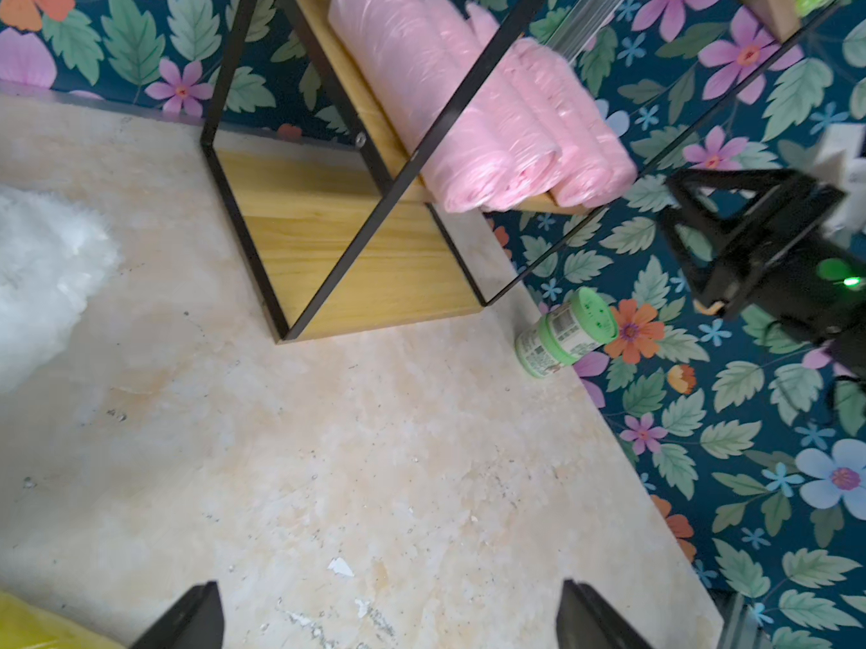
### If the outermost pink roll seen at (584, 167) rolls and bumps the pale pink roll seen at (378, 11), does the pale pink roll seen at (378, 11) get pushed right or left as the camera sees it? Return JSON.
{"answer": "left"}

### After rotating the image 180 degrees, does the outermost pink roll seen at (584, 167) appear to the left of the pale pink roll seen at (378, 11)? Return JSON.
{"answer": "yes"}

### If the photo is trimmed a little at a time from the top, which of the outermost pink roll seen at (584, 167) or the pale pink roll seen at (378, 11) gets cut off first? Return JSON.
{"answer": "the pale pink roll"}

